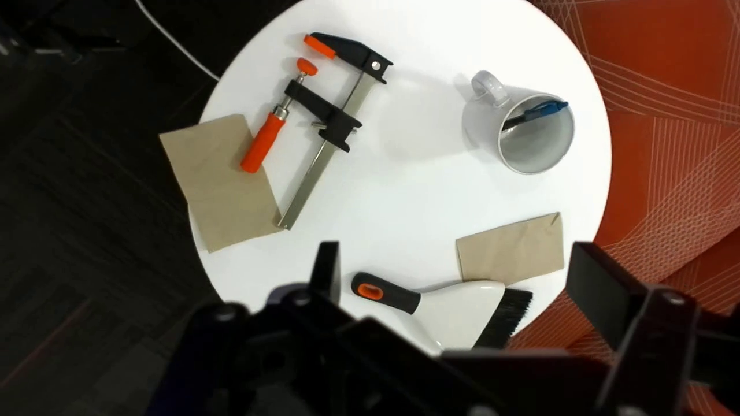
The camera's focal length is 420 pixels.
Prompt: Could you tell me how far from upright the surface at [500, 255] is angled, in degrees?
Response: 88

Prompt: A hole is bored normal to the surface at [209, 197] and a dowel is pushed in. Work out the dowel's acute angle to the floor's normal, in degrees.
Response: 1

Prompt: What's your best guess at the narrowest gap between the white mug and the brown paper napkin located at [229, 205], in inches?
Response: 10.2

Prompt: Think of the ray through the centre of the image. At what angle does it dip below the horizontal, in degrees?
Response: 67

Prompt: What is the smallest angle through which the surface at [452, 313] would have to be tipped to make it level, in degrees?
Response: 2

